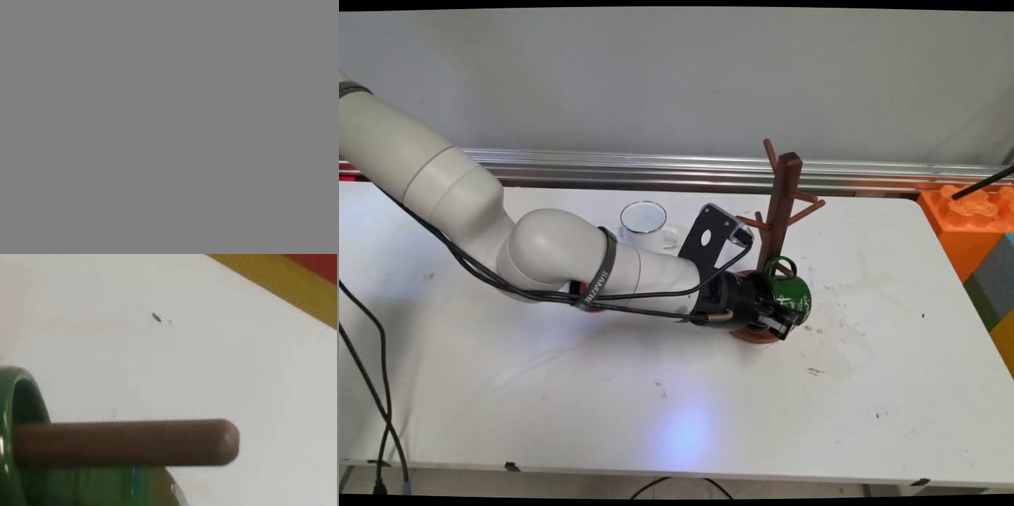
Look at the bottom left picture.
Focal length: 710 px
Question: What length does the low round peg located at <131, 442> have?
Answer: 45 millimeters

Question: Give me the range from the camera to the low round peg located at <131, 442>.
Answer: 140 millimeters

